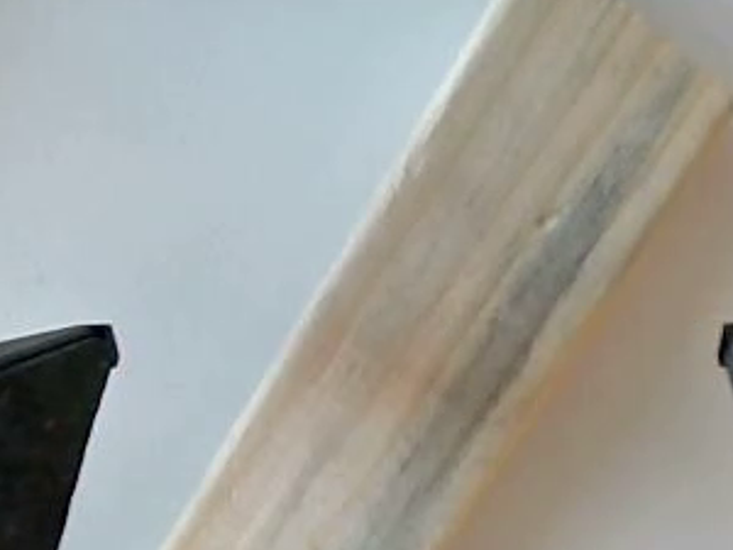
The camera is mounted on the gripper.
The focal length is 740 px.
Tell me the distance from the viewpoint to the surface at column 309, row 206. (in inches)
5.1

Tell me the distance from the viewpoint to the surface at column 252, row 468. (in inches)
4.6

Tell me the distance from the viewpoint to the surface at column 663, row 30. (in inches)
4.6

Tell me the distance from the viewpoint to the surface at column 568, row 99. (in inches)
4.2

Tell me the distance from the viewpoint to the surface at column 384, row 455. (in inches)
4.5

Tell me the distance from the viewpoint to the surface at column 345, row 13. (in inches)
5.1

